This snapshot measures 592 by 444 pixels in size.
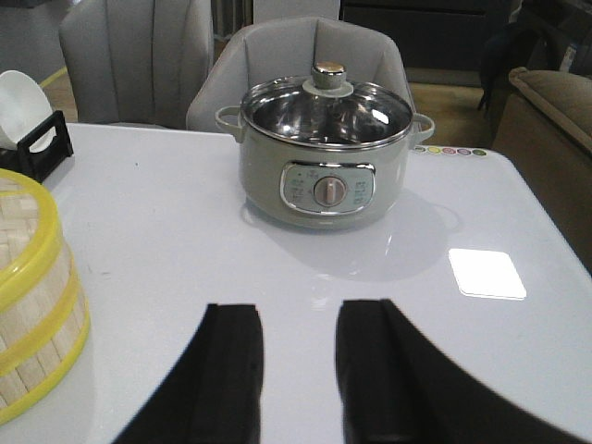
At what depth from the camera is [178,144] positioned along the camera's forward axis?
32.54 inches

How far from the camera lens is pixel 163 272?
0.561 m

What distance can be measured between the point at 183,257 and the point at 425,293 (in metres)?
0.305

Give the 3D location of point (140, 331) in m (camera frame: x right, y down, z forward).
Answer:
(-0.162, 0.128, 0.486)

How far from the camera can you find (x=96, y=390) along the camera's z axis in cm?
42.8

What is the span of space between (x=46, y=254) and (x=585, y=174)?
126.2cm

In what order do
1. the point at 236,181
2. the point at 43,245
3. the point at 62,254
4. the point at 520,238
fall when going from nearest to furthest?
the point at 43,245 < the point at 62,254 < the point at 520,238 < the point at 236,181

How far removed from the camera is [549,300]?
1.827ft

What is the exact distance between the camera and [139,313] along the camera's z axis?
1.664 ft

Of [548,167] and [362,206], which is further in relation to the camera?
[548,167]

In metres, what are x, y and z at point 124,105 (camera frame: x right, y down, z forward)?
(-0.550, -0.343, 1.493)

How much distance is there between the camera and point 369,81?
95.7 cm

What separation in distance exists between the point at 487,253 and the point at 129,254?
0.475 metres

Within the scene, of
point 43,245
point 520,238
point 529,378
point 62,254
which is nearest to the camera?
point 43,245

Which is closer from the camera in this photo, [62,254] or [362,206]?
[62,254]

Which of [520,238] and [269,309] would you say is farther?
[520,238]

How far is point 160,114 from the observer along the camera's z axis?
1469mm

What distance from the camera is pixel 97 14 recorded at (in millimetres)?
1338

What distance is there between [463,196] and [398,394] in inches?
27.52

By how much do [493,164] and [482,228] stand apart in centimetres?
21.3

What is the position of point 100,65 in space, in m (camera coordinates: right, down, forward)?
(-0.589, -0.446, 1.403)

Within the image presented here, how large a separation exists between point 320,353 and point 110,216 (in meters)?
0.363

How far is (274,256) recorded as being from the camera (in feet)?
1.948
